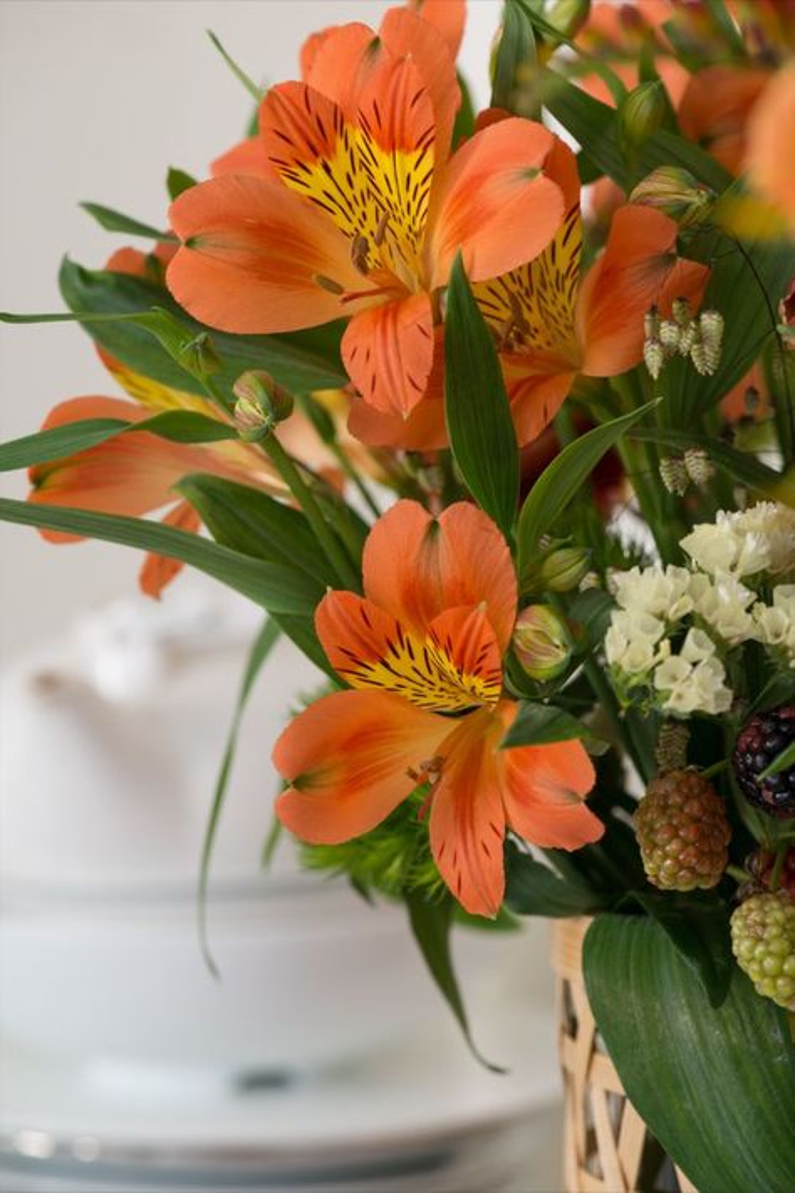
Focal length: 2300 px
In the actual world, the curved petal at x=114, y=465 is how far from the orange alstroemeria flower at x=431, y=708? In centimetres, please. Round it. Say it as you would aloud. Answer: ten centimetres
At what distance from the camera does the orange alstroemeria flower at x=431, y=708 appear? In centimetres, please. Round it. Say it as you would aloud. Answer: forty-one centimetres
the unripe green blackberry at x=683, y=831 further than 20 centimetres from cam
True or false? Answer: true
What is the true 3D distance from the alstroemeria petal at x=470, y=816 to the green stem at x=311, y=512? In centimetres, please. Round it. Say it as you would aloud. Answer: seven centimetres
camera to the alstroemeria petal at x=470, y=816 distance pls
In centimetres, please. Round it. Say it as you would aloud. Answer: forty centimetres
If I drew a straight line from the spot at x=391, y=718 to the unripe green blackberry at x=683, y=831, how long would it be? In centimetres, please. Round it. Say it as you would aloud. Answer: six centimetres
What depth does the camera see the curved petal at x=114, y=465 at? In centimetres, please. Round it. Say it as you would aloud. Answer: forty-seven centimetres
How distant is the spot at x=218, y=311 from the spot at x=364, y=739? In centimetres, please. Round it. Say it as you would aloud. Answer: eight centimetres
